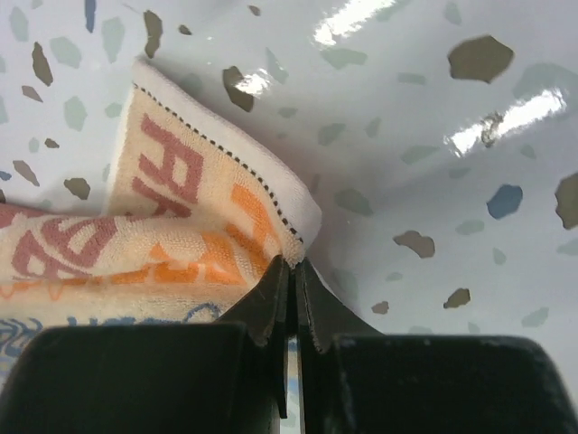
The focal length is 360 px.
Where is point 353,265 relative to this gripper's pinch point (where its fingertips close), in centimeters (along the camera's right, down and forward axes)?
(3.1, 0.4, 3.3)

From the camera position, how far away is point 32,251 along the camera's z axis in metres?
0.214

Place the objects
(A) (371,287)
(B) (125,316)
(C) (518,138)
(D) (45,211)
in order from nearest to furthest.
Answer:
(C) (518,138), (A) (371,287), (B) (125,316), (D) (45,211)

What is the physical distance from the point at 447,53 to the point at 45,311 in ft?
0.894

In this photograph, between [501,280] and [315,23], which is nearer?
[315,23]

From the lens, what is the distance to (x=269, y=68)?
152mm

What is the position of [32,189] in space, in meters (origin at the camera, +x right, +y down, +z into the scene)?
(-0.172, -0.022, 0.229)

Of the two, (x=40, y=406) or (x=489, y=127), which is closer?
(x=40, y=406)

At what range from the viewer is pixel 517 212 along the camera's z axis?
0.148 metres

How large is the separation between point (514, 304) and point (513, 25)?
119mm

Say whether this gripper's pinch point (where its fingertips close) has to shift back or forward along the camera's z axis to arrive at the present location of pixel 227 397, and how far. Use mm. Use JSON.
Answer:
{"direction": "back", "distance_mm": 117}

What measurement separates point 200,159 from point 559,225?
0.530 ft

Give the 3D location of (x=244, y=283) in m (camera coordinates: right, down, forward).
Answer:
(-0.026, 0.030, 0.178)

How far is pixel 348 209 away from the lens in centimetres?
17.0

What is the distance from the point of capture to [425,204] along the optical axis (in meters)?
0.158

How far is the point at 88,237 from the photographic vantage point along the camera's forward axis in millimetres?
197

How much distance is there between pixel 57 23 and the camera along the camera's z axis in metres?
0.172

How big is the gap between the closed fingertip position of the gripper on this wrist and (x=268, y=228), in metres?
0.021

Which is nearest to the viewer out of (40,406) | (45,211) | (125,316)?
(40,406)

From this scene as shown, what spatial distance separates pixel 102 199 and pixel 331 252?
5.63 inches

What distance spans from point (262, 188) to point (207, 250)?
4.7 cm

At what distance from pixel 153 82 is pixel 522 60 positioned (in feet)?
0.508

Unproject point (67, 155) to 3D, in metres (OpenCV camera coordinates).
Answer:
(-0.135, -0.040, 0.208)

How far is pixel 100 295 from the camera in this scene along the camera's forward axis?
0.687 ft

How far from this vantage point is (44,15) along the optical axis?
0.566ft

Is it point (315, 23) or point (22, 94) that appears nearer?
point (315, 23)

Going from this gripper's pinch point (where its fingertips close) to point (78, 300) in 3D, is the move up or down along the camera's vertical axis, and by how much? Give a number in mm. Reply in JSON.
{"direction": "down", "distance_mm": 30}
